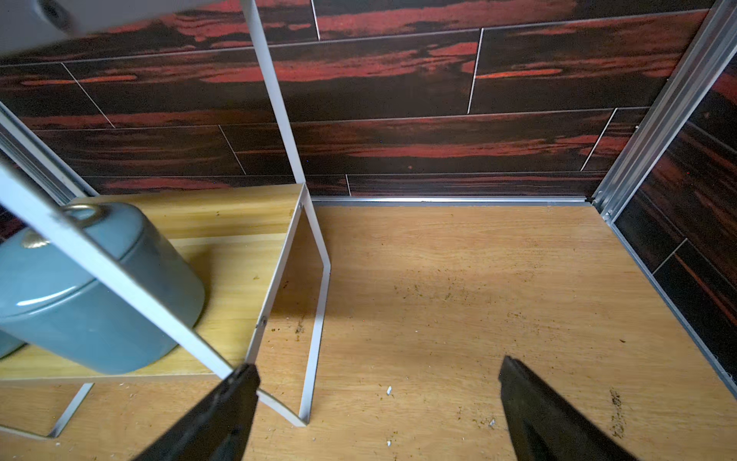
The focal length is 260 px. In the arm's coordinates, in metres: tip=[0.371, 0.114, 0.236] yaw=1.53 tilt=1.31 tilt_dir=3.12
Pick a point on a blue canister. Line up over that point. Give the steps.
Blue canister: pixel (73, 312)
Where the gripper would land: below the image
Offset right in the image ≈ -0.150 m
Offset up in the image ≈ 0.031 m
Image right, in the arm's axes = (cos(yaw), sin(yaw)) = (cos(1.53), sin(1.53)) = (0.041, 0.999)
Image up, in the arm's axes = (-sin(yaw), cos(yaw)) = (-0.999, 0.041)
Move = offset right × image right + offset up × image up = -0.150 × (0.041, 0.999) + 0.031 × (-0.999, 0.041) = (-0.037, -0.149) m
New position = tip + move = (0.371, 0.114) + (-0.037, -0.149) = (0.334, -0.035) m
Distance to move = √((-0.037)² + (-0.149)²) = 0.154 m
Lined up already (within 0.02 m)? 0.154 ≥ 0.02, so no
